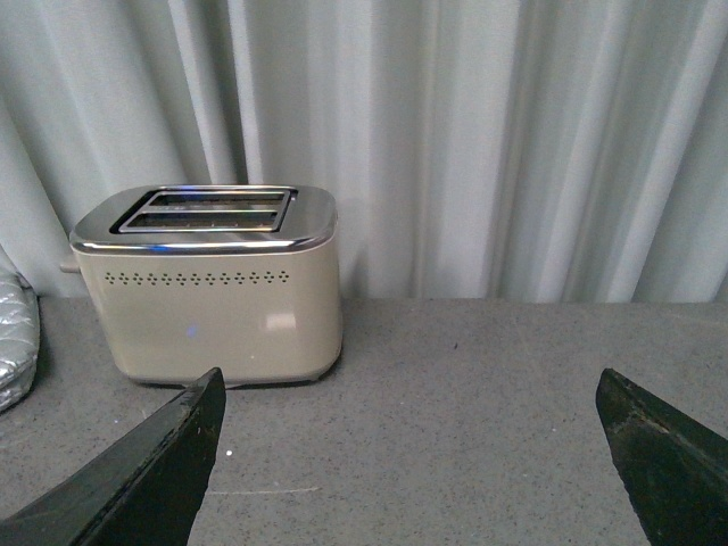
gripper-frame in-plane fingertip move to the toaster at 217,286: Left: 14 centimeters; down: 14 centimeters
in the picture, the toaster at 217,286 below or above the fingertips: Above
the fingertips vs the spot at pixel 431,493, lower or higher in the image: Higher
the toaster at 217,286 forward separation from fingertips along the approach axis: 28 centimeters
